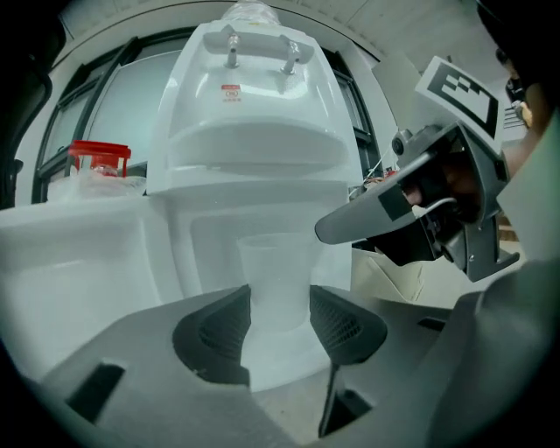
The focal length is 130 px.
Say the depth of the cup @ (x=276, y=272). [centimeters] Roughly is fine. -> 9
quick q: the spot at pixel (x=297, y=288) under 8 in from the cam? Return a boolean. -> True
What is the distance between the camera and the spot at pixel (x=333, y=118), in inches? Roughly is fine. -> 7
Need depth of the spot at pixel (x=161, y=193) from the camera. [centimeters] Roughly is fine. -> 12
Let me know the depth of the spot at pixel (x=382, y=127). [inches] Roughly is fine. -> 36
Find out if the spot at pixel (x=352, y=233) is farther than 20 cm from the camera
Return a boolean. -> False
